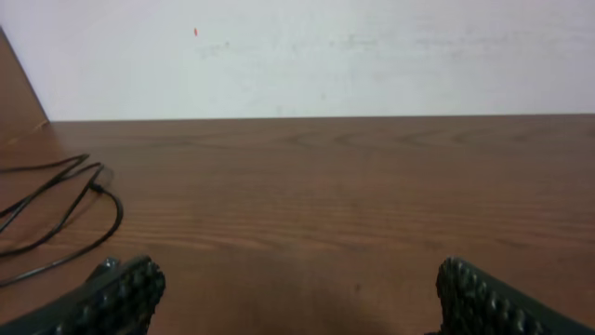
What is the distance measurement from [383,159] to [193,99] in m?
0.384

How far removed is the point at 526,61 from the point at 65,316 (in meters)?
0.702

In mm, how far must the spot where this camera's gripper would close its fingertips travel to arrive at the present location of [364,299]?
197

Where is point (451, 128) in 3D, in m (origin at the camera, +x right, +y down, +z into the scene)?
(0.275, -0.070, 0.546)

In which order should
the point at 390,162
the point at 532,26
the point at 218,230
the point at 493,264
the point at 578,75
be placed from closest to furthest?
the point at 493,264
the point at 218,230
the point at 390,162
the point at 532,26
the point at 578,75

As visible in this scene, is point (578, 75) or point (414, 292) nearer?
point (414, 292)

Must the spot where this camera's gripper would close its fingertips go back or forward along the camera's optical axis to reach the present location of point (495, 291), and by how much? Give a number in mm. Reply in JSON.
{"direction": "back", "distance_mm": 22}

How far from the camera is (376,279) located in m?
0.281

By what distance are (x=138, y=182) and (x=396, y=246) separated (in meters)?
0.354

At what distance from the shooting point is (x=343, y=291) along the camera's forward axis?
10.68 inches

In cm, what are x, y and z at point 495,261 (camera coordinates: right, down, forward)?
(19.2, 9.2, 29.5)

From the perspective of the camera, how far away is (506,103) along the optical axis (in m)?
0.584

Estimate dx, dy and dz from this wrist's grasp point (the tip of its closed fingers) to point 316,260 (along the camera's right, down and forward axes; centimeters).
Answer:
(1.7, 5.9, 20.8)

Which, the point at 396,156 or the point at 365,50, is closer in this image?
the point at 396,156

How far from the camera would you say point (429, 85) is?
0.569 metres

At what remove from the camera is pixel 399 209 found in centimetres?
36.3

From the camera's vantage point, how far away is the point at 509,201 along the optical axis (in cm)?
37.1

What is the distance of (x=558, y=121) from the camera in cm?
56.1

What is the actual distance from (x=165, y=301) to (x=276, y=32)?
0.449m

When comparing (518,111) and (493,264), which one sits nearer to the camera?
(493,264)

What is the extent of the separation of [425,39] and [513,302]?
554 millimetres

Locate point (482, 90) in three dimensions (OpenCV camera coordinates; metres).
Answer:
(0.349, -0.147, 0.572)

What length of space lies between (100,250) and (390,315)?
0.298 metres

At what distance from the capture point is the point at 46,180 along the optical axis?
0.439 meters

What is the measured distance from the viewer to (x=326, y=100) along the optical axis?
58.9 cm

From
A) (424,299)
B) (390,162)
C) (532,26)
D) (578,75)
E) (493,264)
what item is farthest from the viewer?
(578,75)

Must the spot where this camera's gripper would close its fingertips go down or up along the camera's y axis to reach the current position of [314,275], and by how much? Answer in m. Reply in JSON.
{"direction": "down", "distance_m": 0.069}
